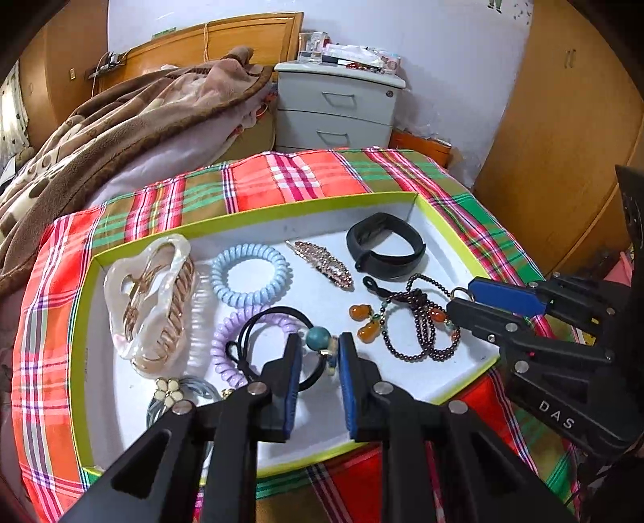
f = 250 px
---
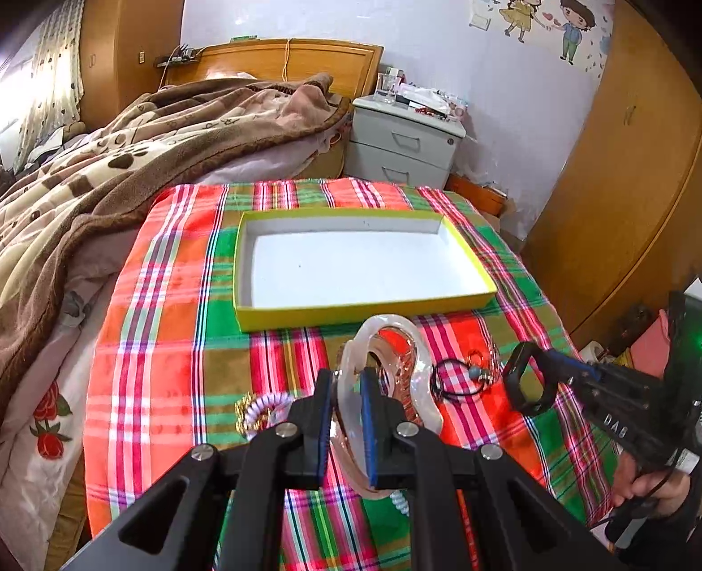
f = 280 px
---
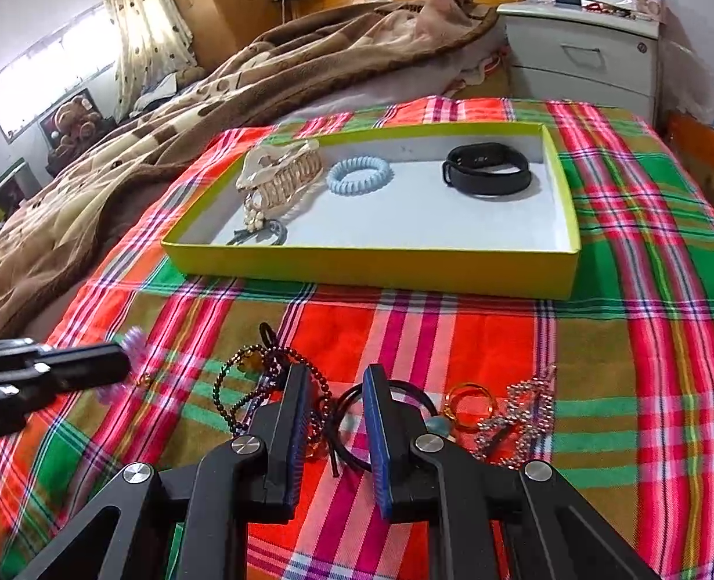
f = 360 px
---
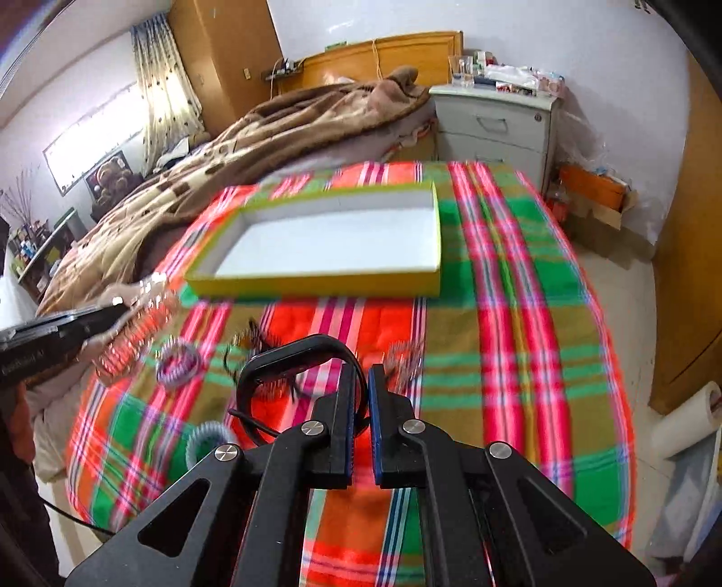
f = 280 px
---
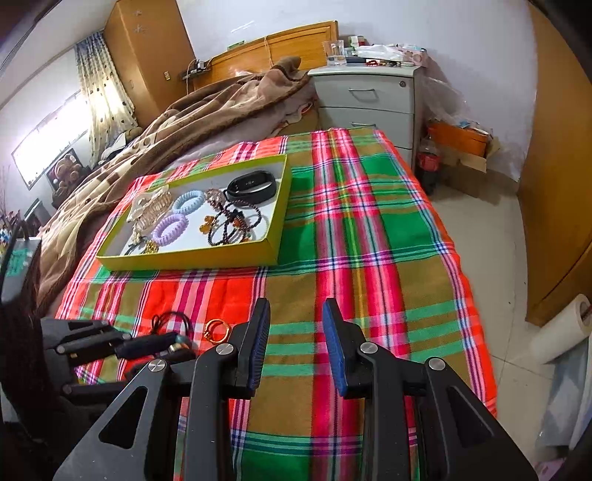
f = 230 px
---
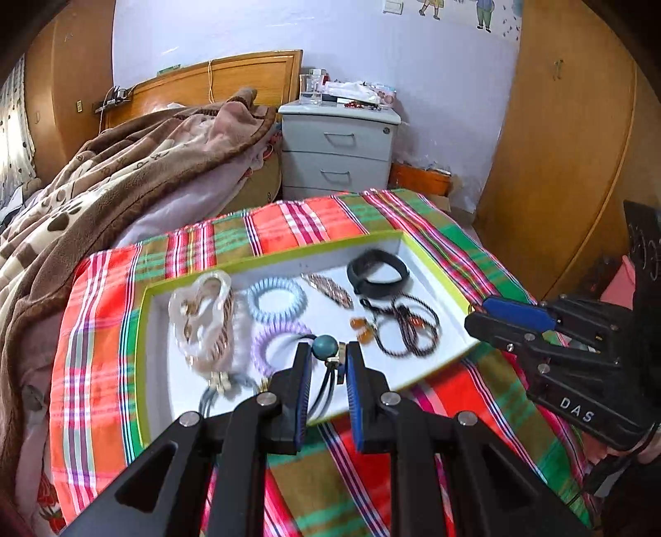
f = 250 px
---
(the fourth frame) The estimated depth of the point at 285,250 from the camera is 31.5 centimeters.
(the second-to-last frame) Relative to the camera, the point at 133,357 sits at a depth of 13.0 centimeters.
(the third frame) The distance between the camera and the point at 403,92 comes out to 61.4 centimeters.
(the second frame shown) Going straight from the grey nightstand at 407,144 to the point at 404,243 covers 69.5 centimeters.
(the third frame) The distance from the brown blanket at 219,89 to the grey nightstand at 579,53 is 105.0 centimeters.
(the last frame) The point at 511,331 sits 11.8 centimeters from the camera.
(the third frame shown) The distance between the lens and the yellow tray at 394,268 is 18.5 centimeters.
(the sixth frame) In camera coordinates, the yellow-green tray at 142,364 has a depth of 15.5 centimeters.
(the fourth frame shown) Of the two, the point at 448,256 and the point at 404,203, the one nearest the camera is the point at 448,256.
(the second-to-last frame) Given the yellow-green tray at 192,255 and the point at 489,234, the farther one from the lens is the point at 489,234.
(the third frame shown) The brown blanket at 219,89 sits 97.1 centimeters from the camera.
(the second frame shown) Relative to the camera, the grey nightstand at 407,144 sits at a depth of 88.3 centimeters.
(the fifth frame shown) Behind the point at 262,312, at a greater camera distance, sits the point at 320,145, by 22.8 centimeters.
